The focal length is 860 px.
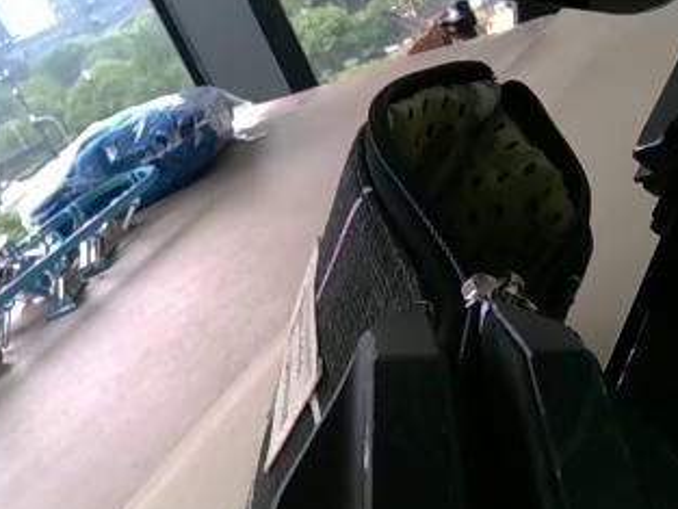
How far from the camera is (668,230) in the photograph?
0.497ft

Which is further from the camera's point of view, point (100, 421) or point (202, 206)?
point (202, 206)

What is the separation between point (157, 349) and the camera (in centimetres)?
40.2

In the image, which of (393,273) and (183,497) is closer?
(393,273)

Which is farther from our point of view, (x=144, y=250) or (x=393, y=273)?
(x=144, y=250)

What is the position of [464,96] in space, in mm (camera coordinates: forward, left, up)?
(161, -24, 30)

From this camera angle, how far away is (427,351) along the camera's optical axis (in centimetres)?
7.7

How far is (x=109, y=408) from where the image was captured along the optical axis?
36.8 cm

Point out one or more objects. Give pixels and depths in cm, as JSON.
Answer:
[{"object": "pouch", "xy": [455, 174], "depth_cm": 15.3}]

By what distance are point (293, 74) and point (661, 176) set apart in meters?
0.85

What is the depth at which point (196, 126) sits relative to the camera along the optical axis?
0.66m

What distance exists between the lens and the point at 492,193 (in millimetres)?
154

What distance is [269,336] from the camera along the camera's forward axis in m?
0.36

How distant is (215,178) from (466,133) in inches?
19.88

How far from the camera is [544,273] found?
150 mm

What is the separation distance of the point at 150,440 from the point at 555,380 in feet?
0.90

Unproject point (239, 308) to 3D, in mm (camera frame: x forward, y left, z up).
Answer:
(403, 45, -25)

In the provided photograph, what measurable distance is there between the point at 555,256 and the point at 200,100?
0.55 metres
